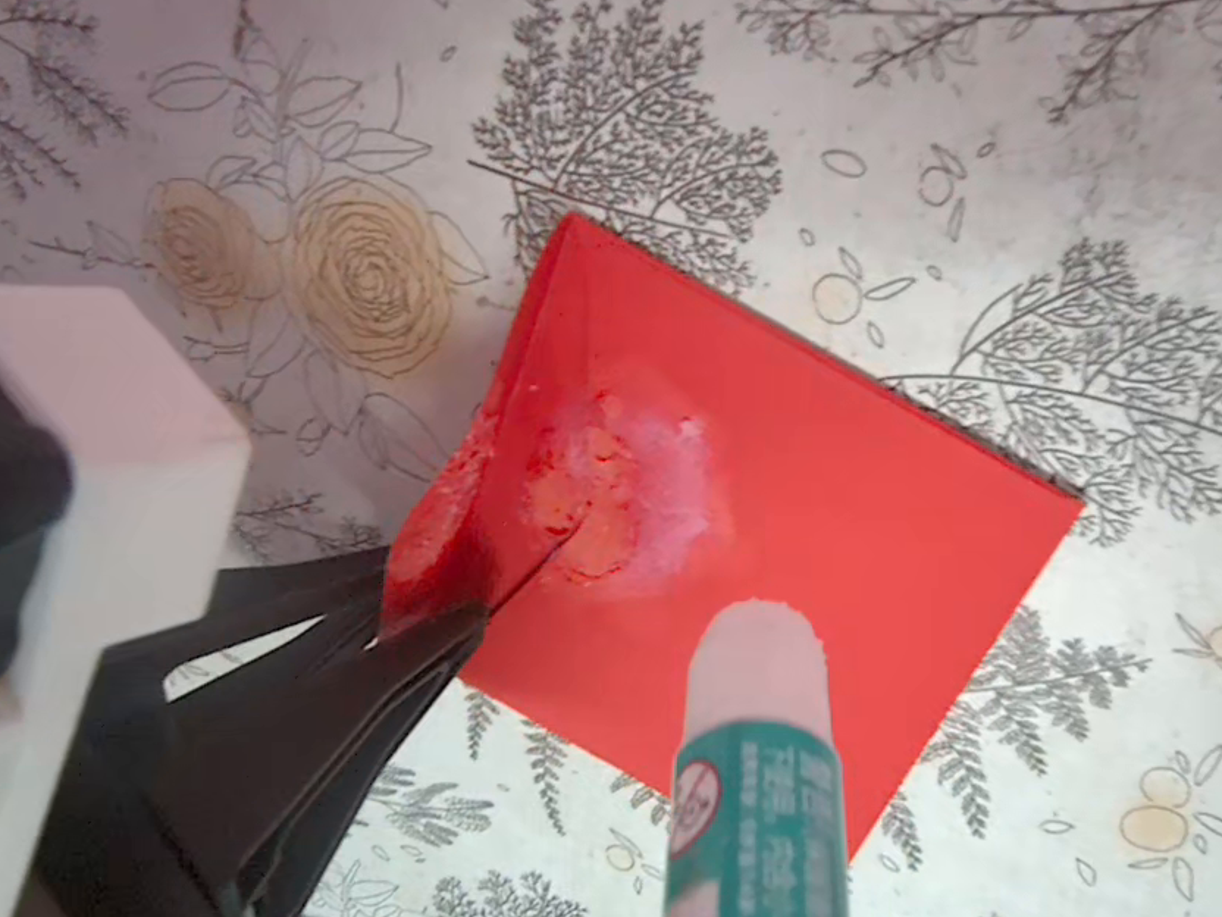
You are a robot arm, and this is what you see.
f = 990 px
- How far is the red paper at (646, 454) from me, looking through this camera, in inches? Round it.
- 7 inches
